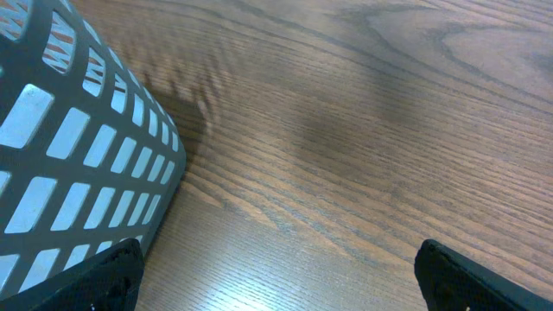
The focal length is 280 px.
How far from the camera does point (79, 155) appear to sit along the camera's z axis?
14.3 centimetres

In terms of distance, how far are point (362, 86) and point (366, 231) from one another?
0.496 ft

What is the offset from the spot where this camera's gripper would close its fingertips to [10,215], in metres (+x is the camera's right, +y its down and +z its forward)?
(-0.112, -0.009, 0.022)

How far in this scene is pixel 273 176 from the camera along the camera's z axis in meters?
0.290

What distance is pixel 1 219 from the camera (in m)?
0.114

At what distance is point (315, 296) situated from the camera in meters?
0.258

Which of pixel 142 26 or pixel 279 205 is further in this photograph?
pixel 142 26

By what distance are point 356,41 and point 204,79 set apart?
0.591ft

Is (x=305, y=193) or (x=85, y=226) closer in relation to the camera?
(x=85, y=226)

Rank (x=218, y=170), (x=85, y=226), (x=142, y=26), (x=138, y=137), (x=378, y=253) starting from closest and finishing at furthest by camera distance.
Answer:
(x=85, y=226) → (x=138, y=137) → (x=378, y=253) → (x=218, y=170) → (x=142, y=26)

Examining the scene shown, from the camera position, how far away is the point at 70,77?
124 mm

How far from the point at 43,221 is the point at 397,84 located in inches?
12.29

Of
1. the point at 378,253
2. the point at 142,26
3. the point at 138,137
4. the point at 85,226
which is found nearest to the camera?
the point at 85,226

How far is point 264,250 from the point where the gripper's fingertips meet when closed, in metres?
0.187

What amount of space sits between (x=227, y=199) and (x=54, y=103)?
0.187 m

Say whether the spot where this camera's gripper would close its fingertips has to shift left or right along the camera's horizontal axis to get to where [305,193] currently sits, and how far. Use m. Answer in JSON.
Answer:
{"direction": "right", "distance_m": 0.028}

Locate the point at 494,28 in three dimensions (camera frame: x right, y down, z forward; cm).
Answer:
(23.5, -14.0, 30.3)

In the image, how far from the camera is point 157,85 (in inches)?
13.10

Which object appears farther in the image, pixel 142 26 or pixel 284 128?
pixel 142 26

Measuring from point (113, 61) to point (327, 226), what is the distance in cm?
21.8

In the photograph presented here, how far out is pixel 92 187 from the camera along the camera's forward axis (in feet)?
0.518

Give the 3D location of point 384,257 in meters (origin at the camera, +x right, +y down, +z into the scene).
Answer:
(0.098, 0.094, 0.259)

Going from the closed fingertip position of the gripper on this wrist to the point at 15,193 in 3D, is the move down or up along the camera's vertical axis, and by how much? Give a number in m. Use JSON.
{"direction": "up", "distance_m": 0.018}

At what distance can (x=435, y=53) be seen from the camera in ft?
0.994

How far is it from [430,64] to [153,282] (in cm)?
36.7

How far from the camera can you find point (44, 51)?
11.4 cm

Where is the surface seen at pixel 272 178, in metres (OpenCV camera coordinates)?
(-0.006, 0.022, 0.289)
